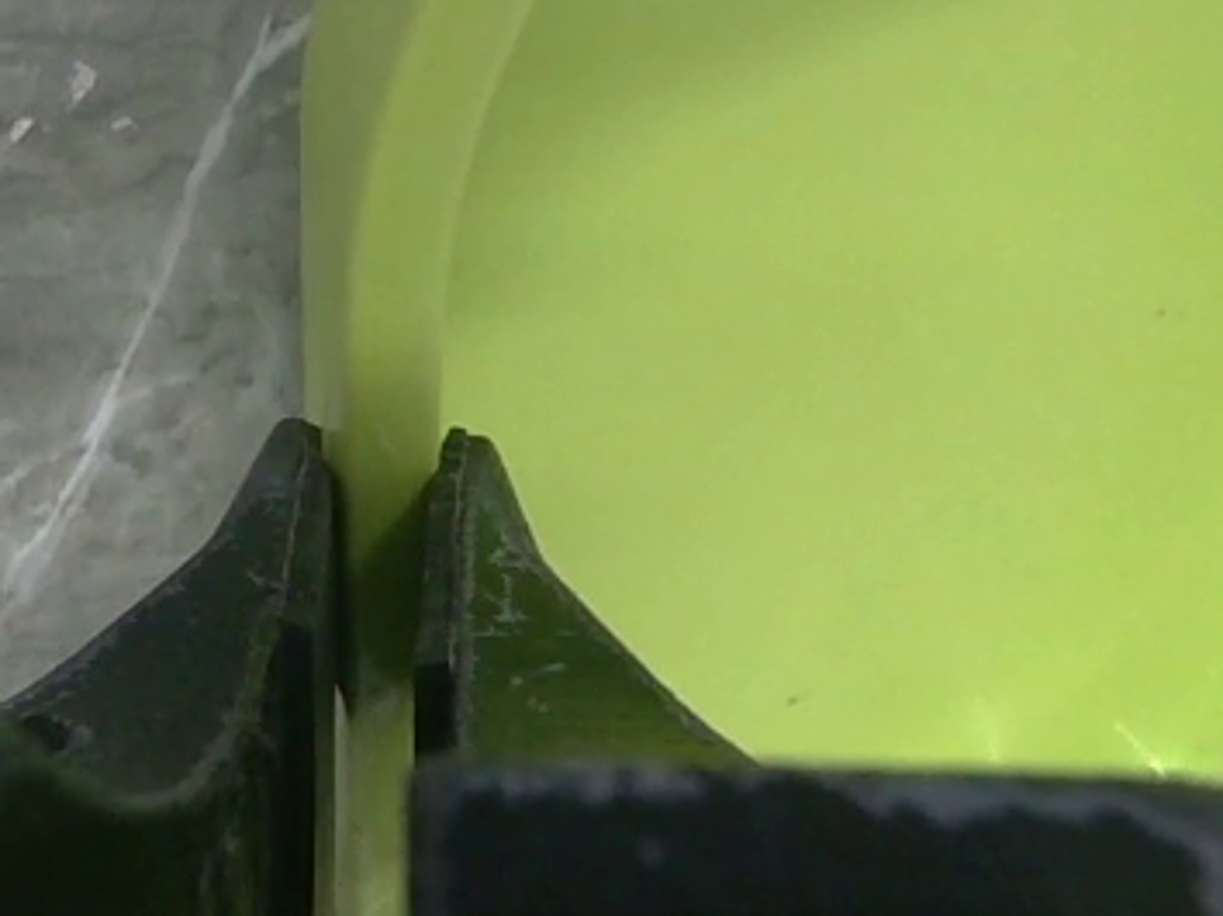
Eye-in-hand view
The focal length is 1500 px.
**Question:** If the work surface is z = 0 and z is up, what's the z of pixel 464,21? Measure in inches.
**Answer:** 6.2 in

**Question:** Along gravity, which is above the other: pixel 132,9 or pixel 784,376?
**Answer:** pixel 784,376

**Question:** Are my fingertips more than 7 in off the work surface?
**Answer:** no

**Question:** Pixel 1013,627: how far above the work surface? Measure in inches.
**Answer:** 2.4 in

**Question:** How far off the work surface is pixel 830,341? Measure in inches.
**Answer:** 3.0 in

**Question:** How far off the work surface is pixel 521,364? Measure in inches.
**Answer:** 3.0 in

